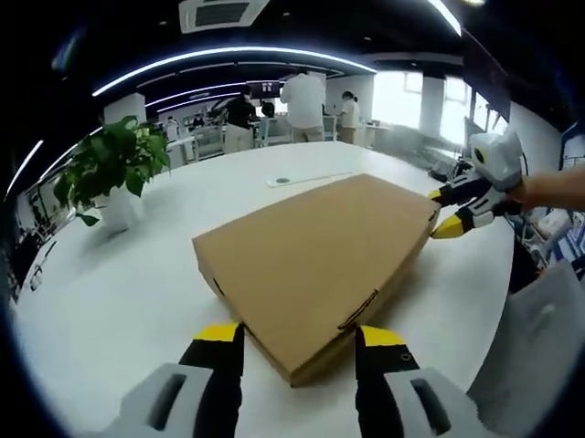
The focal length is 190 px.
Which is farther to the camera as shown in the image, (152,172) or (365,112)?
(365,112)

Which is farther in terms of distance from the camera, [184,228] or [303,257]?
[184,228]

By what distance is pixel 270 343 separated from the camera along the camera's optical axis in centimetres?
9.2

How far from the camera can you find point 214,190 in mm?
505

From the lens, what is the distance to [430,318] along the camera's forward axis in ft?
0.618

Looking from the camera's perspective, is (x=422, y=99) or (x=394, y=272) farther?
(x=422, y=99)

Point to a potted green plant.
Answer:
[114,169]

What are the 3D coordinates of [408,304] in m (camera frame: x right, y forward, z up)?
(0.136, 0.210, -0.085)

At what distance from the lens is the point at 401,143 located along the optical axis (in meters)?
3.553

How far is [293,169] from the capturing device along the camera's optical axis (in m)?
0.633

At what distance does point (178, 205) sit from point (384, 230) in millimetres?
499

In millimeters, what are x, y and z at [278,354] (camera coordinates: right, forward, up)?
(-12, 87, -61)

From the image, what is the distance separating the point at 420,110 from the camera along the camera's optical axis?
301.8 cm

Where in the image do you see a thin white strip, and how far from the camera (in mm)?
[305,178], 553 mm

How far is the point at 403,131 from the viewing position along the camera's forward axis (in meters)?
3.429

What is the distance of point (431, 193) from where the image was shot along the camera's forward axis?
0.842ft

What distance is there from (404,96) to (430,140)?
1.321 m

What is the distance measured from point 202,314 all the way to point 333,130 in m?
3.207

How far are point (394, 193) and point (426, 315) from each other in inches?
6.86

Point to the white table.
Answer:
(137, 283)

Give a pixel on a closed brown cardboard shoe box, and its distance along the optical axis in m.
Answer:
(320, 255), 0.146 m
